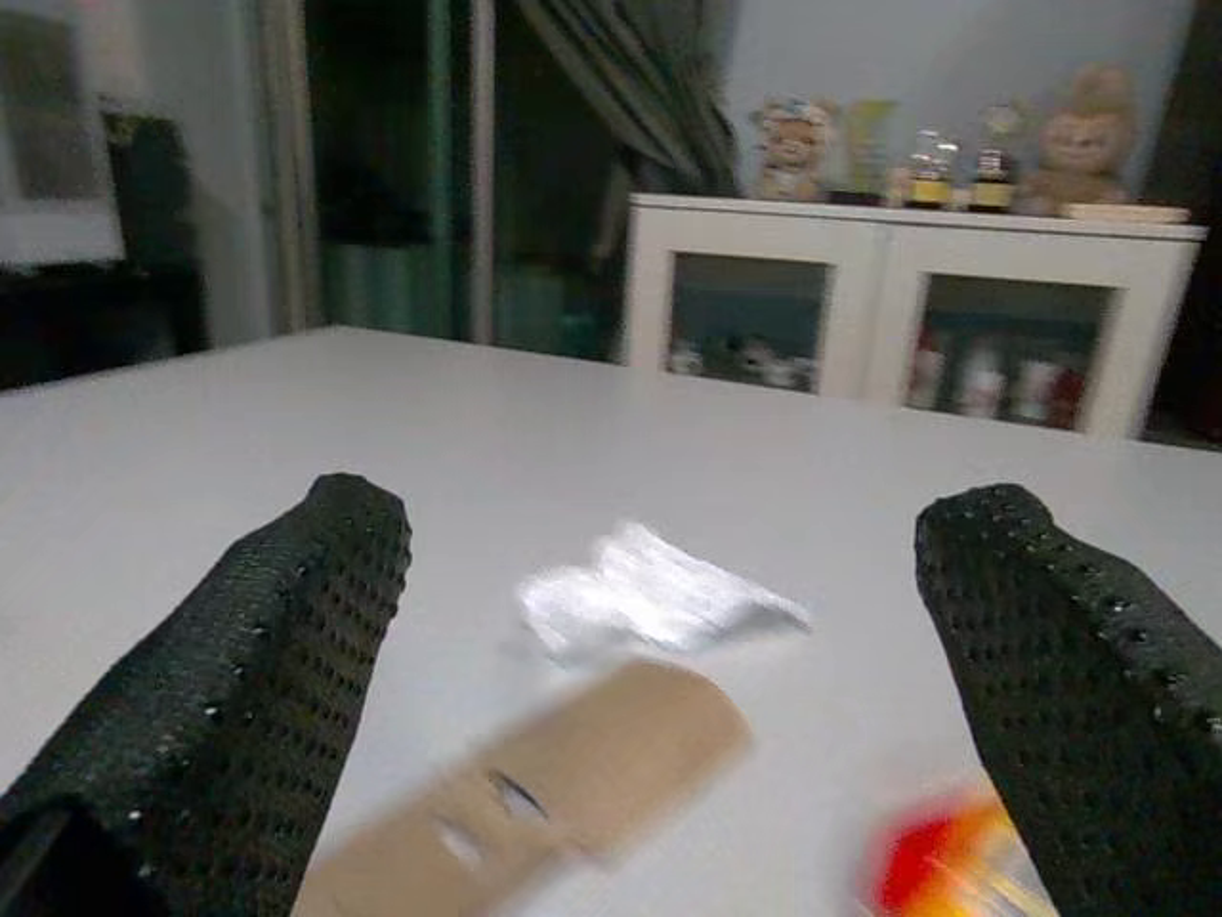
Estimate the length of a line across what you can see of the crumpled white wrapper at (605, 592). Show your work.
Physical span ≈ 11.4 cm
Endpoints: (517, 601), (748, 580)
Apparent span = √((748 − 517)² + (601 − 580)²) = 232 px
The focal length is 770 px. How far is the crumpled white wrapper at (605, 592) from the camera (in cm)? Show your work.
Distance = focal length × physical span ÷ apparent span = 770 × 11.4 ÷ 232 = 37.8 cm
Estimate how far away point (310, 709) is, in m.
0.071
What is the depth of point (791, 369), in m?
1.112
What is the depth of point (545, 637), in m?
0.334
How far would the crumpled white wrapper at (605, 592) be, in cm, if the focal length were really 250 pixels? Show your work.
Distance = focal length × physical span ÷ apparent span = 250 × 11.4 ÷ 232 = 12.3 cm
